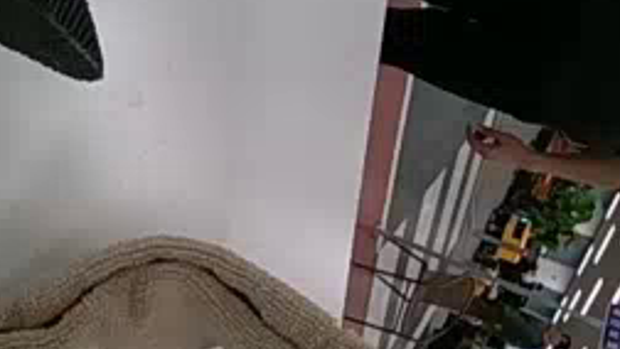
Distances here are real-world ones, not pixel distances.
how far is it the point at 404,247 to the point at 581,298
=> about 472.0cm
Between the point at 581,298 and the point at 402,153, which is at greater depth?
=> the point at 581,298
Depth of the point at 178,47 from the viewer?
=> about 26.4cm
If I drew a straight line from the point at 126,43 to the point at 178,47, how long would it be?
=> about 3.2cm
Compute the depth of the point at 343,242 in camera coordinates.
=> about 58.0cm
the point at 139,212 or the point at 126,43 nearer to camera
=> the point at 126,43
Estimate depth: the point at 404,247.
=> about 375.1cm
